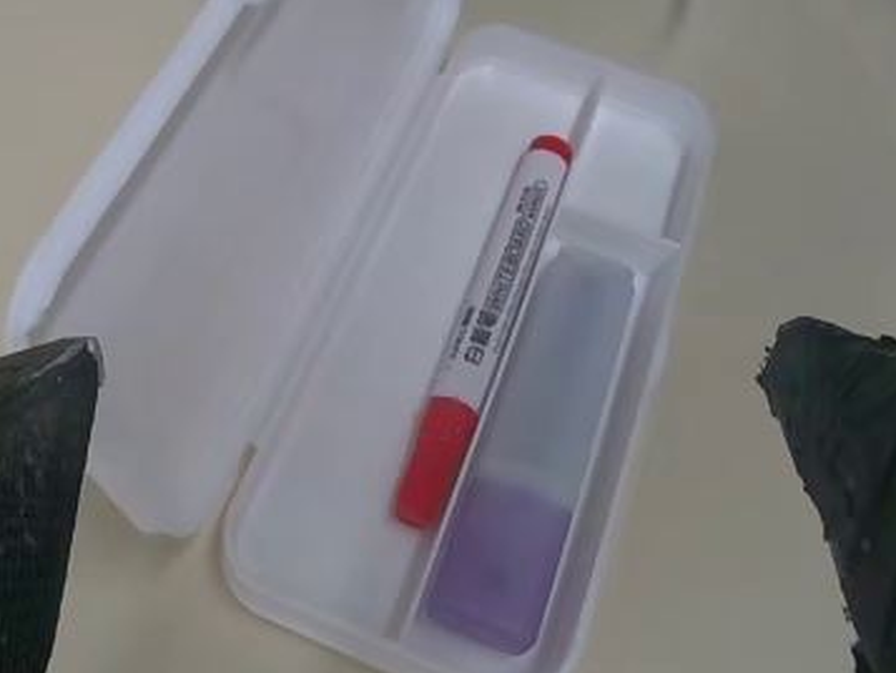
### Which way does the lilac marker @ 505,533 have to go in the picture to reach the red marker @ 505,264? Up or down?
Up.

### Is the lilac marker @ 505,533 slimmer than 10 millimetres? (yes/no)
No.

